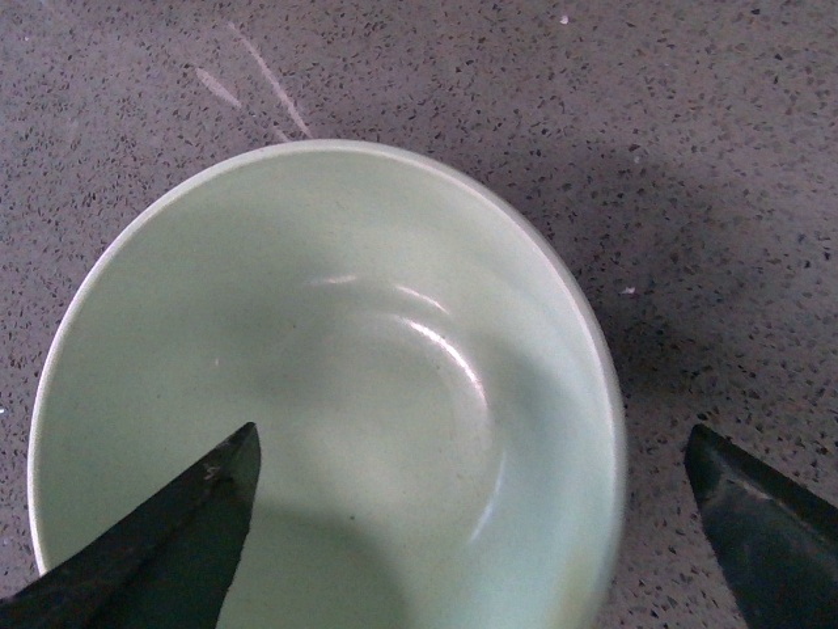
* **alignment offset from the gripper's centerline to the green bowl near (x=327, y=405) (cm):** left by 3.7, then down by 3.7
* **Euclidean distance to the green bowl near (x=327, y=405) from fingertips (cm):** 7.5
